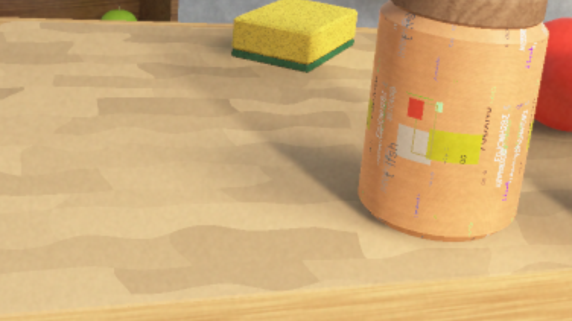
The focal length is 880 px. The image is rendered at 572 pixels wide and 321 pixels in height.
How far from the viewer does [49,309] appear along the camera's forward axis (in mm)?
358

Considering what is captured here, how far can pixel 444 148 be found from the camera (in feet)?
1.317

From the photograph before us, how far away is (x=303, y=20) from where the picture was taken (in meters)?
0.676

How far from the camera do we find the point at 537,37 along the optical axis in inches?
15.51

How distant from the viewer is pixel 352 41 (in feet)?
2.397

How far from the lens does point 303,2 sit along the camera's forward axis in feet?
2.403

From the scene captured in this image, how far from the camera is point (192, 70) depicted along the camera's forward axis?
638 millimetres

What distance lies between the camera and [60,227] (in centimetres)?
41.7
